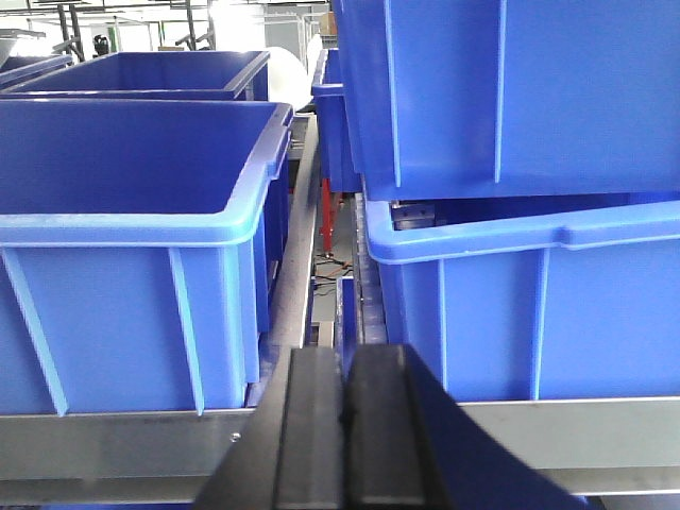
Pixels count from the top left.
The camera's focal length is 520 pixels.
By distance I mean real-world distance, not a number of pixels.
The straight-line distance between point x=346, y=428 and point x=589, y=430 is three hundred forty-eight millimetres.
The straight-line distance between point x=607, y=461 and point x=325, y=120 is five hundred ninety-seven millimetres.
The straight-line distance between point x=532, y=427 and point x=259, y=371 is two hundred nine millimetres.
